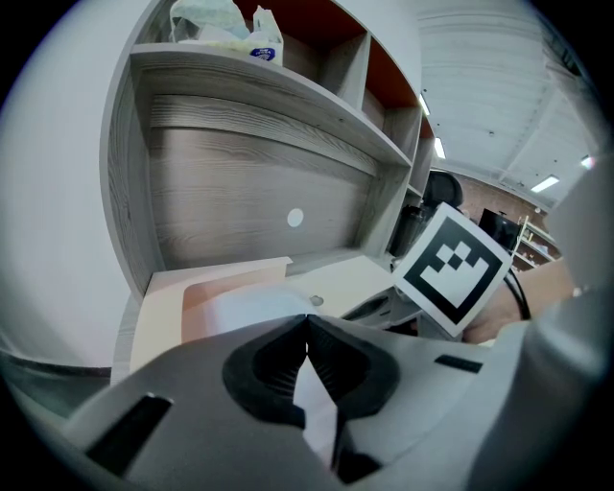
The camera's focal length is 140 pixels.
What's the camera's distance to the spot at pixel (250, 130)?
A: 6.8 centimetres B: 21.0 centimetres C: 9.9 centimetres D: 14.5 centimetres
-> B
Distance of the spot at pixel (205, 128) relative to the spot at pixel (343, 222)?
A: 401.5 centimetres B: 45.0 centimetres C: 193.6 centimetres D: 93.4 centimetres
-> B
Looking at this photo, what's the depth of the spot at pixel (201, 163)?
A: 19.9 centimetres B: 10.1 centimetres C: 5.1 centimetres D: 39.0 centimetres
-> A
